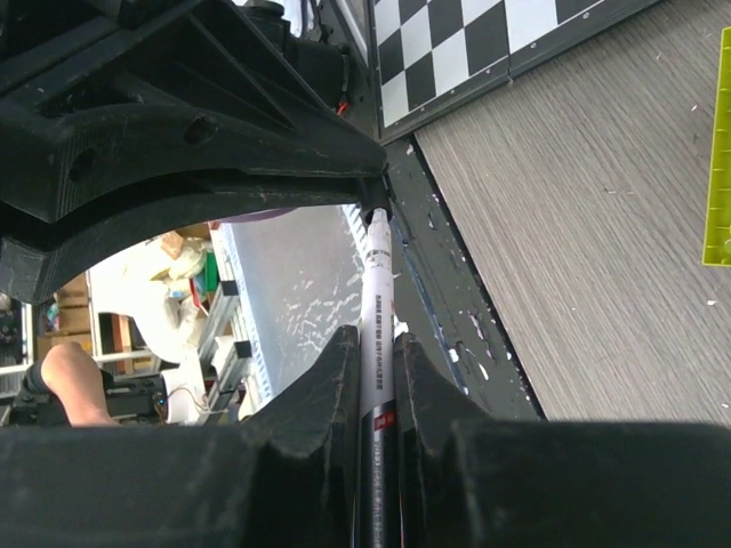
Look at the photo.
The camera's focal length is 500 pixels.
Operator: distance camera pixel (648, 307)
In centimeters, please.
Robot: roughly 25.6 centimeters
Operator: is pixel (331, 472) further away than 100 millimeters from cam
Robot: no
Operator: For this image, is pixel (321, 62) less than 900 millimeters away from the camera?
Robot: yes
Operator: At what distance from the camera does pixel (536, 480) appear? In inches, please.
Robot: roughly 1.2 inches
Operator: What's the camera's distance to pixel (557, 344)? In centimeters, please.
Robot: roughly 30.7 centimeters
